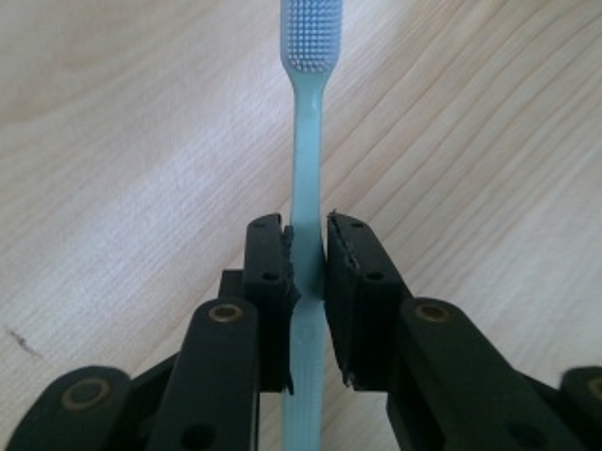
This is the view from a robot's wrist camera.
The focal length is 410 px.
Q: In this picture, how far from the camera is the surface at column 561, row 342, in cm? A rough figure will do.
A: approximately 18 centimeters
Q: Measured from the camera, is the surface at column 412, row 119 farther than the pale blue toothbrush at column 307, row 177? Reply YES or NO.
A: YES
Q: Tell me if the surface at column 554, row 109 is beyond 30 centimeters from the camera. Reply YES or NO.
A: NO
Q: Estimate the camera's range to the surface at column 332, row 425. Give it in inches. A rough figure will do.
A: approximately 7 inches
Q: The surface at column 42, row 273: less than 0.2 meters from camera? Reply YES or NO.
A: YES
